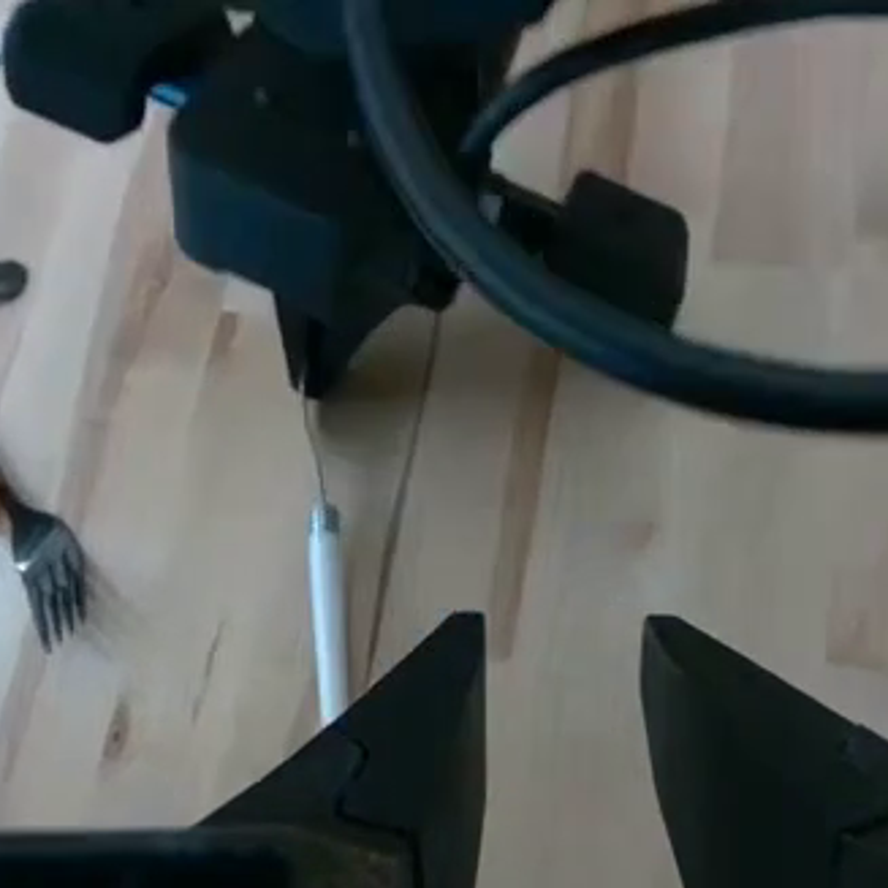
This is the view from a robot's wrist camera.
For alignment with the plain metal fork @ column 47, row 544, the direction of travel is left.
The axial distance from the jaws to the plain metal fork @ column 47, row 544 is 7 inches.
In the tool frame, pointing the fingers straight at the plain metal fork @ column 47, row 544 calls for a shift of 7 inches to the left and 3 inches down.
